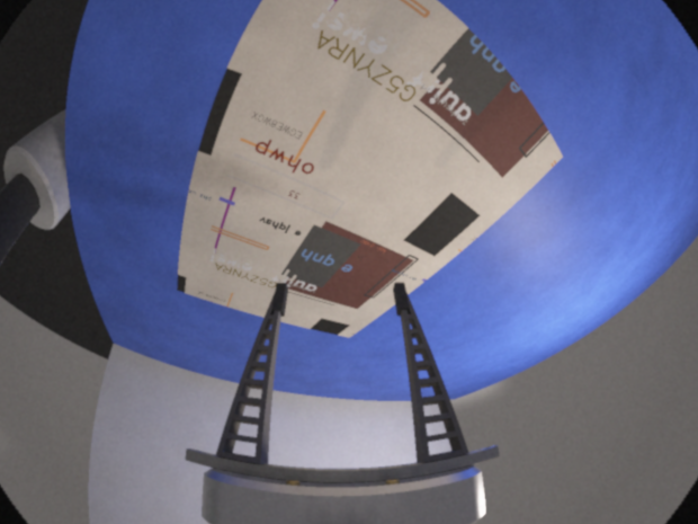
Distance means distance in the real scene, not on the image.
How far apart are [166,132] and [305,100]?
0.279ft

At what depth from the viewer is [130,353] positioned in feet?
1.237

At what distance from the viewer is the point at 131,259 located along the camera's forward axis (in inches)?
7.12

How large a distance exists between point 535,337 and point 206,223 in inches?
23.38

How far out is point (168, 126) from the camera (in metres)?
0.107

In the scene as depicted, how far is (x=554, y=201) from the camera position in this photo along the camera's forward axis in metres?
0.166

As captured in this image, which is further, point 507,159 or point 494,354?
point 494,354

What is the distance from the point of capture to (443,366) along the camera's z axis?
1.514 feet

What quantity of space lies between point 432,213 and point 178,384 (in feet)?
1.867

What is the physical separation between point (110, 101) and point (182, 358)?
16.60 inches

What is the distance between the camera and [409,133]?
0.129 m

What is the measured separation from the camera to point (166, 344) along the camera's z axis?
0.322 m

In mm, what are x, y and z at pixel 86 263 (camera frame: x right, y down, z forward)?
(-291, 1, 175)

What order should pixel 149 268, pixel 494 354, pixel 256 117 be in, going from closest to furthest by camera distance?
1. pixel 256 117
2. pixel 149 268
3. pixel 494 354

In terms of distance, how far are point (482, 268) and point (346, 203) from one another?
0.154 meters

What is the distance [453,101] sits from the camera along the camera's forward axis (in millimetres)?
113

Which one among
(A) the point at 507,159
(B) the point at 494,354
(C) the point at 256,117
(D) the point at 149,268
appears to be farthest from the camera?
(B) the point at 494,354

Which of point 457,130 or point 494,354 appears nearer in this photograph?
point 457,130

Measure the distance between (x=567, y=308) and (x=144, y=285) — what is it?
24.99 inches

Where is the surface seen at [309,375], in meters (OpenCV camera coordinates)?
(-0.072, 0.206, 0.429)

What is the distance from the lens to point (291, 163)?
13.8 centimetres

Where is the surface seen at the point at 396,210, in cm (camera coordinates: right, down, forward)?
(3.3, -3.5, 17.0)
